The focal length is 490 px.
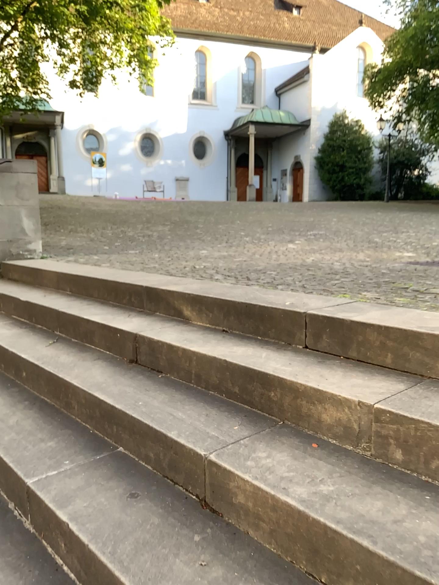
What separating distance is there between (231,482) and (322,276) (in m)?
2.66

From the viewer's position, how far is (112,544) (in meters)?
1.23

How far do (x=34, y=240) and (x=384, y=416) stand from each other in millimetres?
4068

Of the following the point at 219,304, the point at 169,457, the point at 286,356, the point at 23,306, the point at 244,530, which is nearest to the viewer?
the point at 244,530

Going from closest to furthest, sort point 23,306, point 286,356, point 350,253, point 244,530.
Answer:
point 244,530, point 286,356, point 23,306, point 350,253

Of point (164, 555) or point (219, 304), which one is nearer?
point (164, 555)

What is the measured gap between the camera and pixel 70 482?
1.50m

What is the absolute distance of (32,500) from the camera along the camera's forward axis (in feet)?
4.97

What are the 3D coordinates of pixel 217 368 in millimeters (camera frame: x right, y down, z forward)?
(-5, 305, 1825)

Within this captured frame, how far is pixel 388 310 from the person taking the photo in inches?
73.4

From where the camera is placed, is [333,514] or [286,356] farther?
[286,356]

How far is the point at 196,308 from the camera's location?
95.7 inches

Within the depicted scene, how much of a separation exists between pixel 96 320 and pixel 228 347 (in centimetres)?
92

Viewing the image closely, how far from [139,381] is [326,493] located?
1029 millimetres

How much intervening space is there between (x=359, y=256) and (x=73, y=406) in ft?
10.5

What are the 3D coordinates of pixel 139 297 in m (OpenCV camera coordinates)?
(-0.46, 0.06, 2.87)

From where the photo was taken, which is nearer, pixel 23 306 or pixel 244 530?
pixel 244 530

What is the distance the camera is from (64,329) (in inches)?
112

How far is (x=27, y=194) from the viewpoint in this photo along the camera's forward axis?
464cm

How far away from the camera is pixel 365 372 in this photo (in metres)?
1.63

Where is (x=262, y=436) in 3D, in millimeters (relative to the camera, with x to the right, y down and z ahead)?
(134, 454, 1477)

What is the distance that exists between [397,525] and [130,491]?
2.51 ft

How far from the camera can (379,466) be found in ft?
4.30
